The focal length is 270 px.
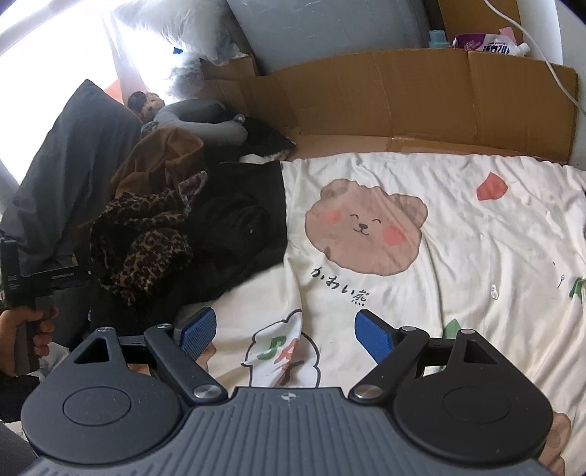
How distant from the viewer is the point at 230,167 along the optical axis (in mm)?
614

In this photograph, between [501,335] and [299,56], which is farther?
[299,56]

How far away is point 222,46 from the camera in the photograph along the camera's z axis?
600 millimetres

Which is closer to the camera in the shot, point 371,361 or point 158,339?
point 158,339

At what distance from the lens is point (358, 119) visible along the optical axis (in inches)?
24.94

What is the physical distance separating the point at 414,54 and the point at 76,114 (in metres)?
0.864

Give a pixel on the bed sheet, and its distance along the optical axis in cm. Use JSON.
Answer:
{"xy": [476, 256], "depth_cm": 32.4}

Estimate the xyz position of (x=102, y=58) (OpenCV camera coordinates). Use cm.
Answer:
(-60.6, -60.8, 54.8)

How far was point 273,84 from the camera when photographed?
0.683m

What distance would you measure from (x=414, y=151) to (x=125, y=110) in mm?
802

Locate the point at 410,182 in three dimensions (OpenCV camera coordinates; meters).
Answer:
(0.220, -0.121, 0.460)

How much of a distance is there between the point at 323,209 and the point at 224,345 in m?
0.291

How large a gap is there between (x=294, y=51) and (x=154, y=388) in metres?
0.762

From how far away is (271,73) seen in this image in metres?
0.653

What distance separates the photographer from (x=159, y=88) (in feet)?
2.378

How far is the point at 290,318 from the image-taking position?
1.182ft

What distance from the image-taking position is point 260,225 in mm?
456

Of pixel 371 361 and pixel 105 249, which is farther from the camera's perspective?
pixel 105 249
